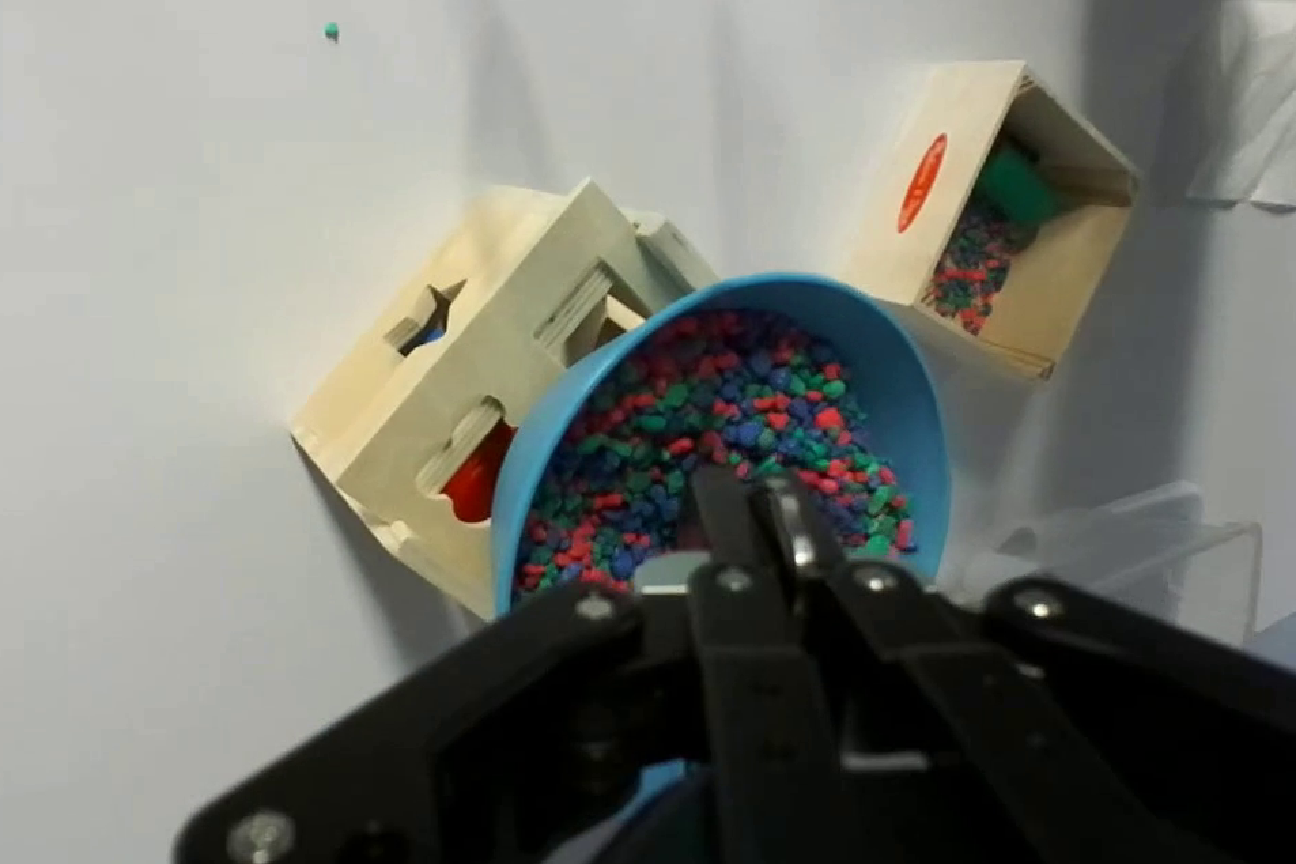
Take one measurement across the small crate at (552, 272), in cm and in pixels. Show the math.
Actual size ≈ 13.3 cm
Edge pixels: (378, 540), (605, 196)
Apparent size = √((605 − 378)² + (540 − 196)²) = 412 px
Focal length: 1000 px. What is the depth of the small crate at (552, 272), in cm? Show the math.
Depth = focal length × actual size / apparent size = 1000 × 13.3 / 412 = 32.3 cm
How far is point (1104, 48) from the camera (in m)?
0.598
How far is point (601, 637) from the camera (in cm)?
11.4
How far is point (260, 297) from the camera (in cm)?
40.4
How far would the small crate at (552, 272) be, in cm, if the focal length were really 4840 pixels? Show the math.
Depth = focal length × actual size / apparent size = 4840 × 13.3 / 412 = 156.2 cm
